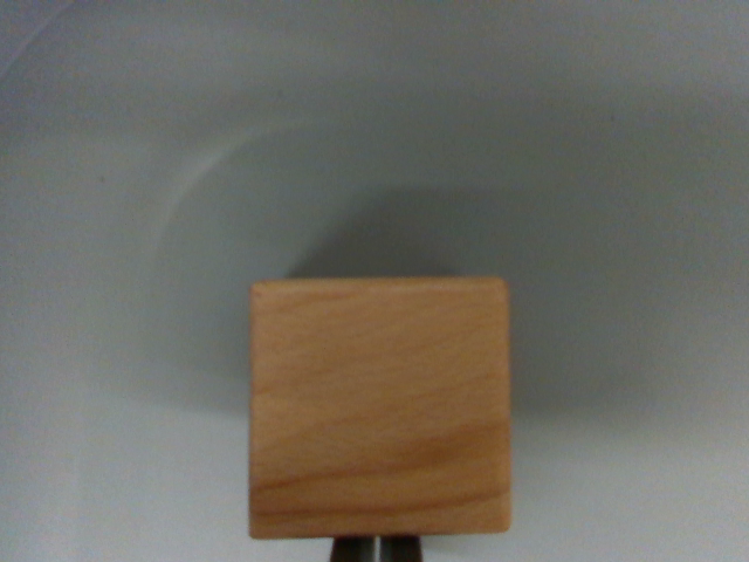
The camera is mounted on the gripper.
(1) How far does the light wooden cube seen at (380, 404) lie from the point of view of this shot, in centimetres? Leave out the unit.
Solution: 11.8
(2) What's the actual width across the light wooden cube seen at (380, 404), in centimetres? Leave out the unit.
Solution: 4.3
